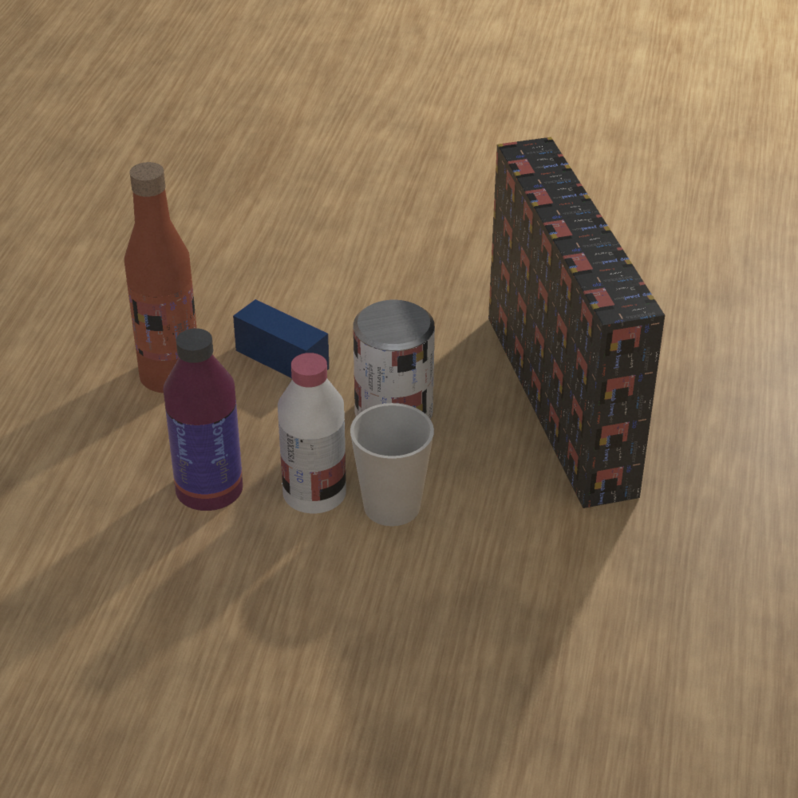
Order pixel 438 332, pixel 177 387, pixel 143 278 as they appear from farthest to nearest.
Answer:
pixel 438 332
pixel 143 278
pixel 177 387

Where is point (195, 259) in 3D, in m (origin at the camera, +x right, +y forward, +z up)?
(-0.218, 1.709, 0.149)

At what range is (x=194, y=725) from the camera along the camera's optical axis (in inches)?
48.67

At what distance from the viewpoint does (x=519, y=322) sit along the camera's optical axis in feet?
4.995

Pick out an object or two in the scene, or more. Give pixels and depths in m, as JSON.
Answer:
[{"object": "block", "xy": [276, 337], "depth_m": 1.538}]

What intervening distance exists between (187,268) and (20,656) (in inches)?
15.40

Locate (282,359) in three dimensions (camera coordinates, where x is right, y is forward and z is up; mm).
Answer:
(-113, 1551, 38)

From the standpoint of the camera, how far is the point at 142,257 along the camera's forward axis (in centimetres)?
144.6

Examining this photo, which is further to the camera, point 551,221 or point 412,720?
point 551,221

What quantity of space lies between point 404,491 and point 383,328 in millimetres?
159

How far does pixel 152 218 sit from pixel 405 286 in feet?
1.106

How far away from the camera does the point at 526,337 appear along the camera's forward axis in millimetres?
1507

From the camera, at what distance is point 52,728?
1233mm

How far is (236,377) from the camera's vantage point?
1.558 meters

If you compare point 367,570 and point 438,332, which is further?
point 438,332

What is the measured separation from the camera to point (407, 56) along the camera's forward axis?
6.739 ft

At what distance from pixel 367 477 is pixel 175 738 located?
27.9 cm

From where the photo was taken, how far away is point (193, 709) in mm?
1248
